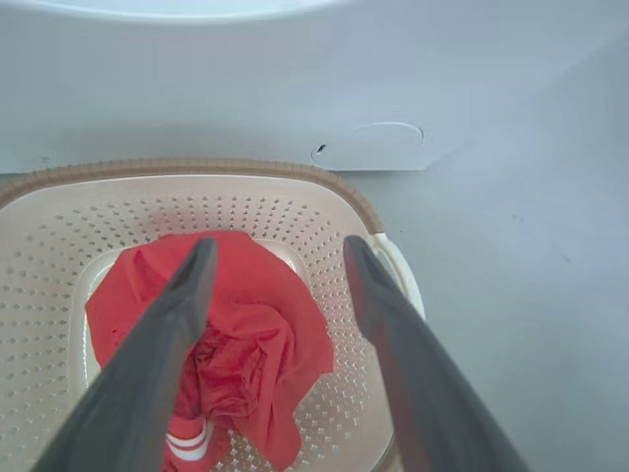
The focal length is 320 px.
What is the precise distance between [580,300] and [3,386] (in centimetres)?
67.8

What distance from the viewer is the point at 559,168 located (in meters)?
0.552

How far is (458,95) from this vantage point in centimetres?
26.4

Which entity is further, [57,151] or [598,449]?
[598,449]

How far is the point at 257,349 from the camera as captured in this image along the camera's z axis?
0.848 feet

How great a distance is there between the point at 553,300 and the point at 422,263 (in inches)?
8.35

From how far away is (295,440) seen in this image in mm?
257

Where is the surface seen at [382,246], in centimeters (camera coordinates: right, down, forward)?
(5.0, 0.8, 25.0)

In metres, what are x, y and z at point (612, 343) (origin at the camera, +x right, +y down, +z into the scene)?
(0.438, 0.158, 0.494)

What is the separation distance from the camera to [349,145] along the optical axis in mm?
331

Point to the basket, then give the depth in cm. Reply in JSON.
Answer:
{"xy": [20, 262], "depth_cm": 22.7}

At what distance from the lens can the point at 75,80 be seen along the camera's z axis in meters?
0.194

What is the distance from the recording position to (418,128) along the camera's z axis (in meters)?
0.310

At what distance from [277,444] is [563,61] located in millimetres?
354

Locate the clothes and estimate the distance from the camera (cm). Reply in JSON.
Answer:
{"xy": [263, 308], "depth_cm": 26.7}

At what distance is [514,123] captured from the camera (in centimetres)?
54.7

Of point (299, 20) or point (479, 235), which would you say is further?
point (479, 235)

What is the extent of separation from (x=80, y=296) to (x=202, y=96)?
0.802ft

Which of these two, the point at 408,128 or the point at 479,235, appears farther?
the point at 479,235
